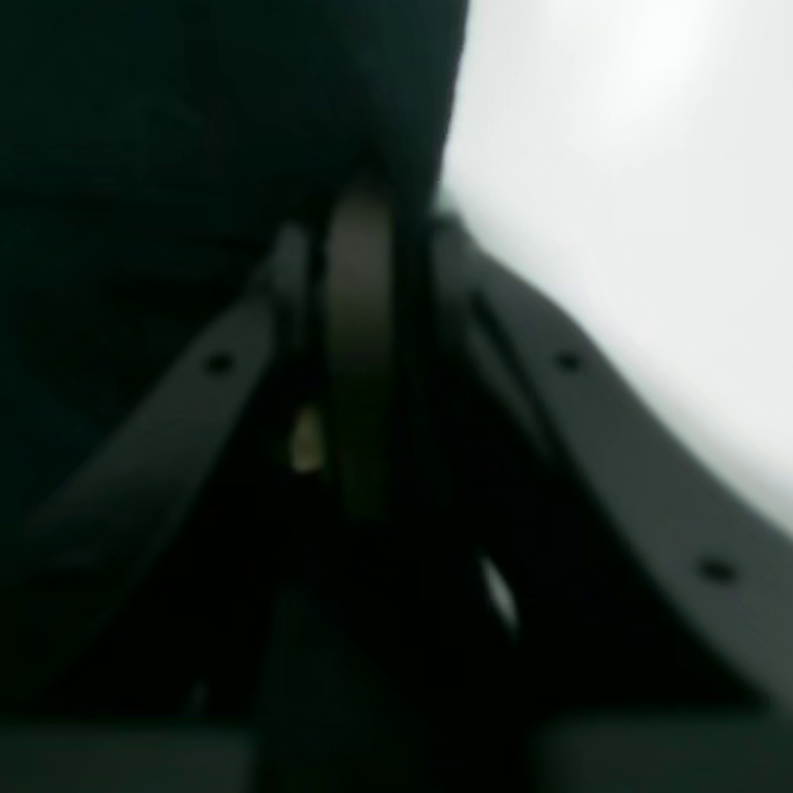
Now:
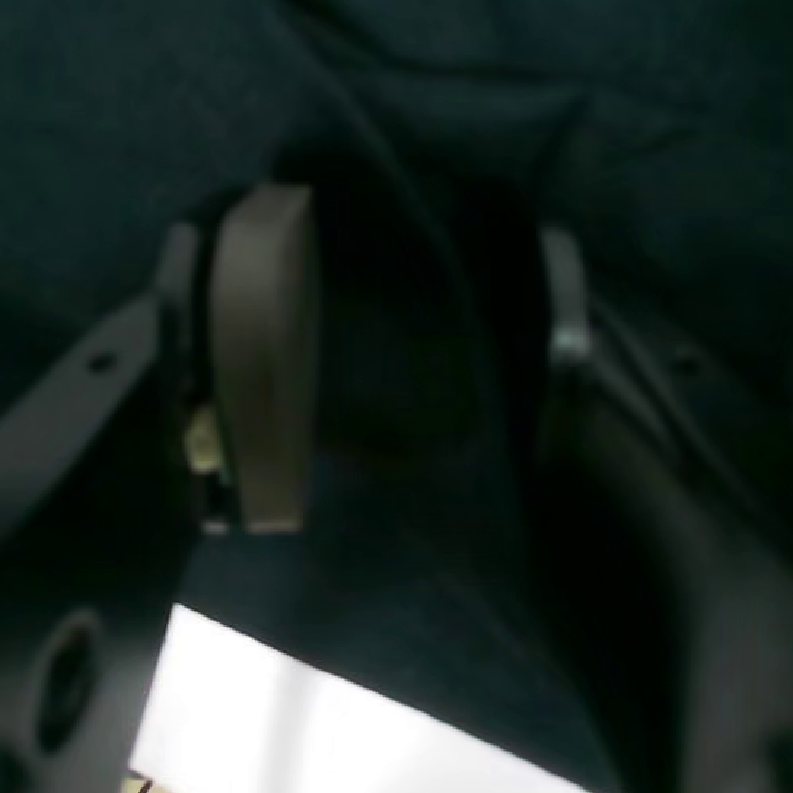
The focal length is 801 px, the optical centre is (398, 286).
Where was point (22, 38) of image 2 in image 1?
out of view
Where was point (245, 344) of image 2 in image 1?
moved
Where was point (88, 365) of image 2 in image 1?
on the gripper
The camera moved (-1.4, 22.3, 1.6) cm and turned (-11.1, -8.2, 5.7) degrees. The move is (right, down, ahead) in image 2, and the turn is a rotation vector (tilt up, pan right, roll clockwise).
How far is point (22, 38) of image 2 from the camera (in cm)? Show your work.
In image 1: out of view, so can't triangulate
Depth by eye: about 14.7 cm
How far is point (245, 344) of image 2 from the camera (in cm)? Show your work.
In image 1: it moved, so can't triangulate
Depth by eye: about 9.1 cm
